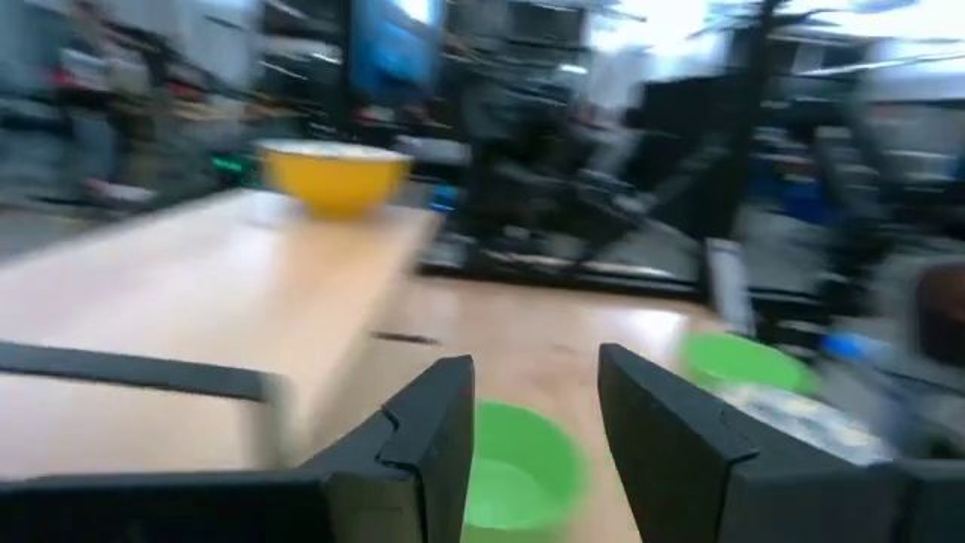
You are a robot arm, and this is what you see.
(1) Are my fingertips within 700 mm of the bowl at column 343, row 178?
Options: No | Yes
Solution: Yes
